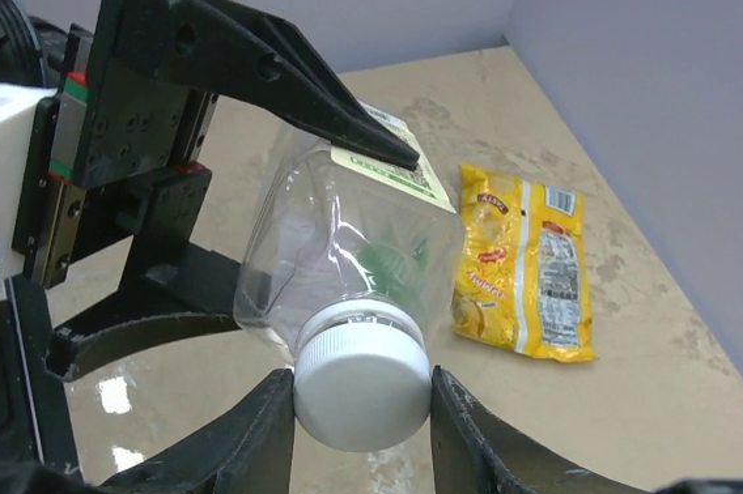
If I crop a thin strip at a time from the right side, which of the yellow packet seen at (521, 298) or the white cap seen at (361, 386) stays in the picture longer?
The white cap
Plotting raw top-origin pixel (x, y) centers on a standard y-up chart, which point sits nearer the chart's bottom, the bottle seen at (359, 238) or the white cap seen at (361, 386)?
The bottle
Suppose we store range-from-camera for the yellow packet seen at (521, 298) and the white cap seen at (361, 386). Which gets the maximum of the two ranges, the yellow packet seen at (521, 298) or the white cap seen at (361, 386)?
The yellow packet
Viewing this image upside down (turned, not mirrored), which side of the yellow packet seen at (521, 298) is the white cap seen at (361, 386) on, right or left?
Right
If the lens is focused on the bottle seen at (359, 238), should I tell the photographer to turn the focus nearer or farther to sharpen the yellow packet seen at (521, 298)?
Farther
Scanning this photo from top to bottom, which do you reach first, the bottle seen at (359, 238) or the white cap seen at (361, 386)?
The bottle
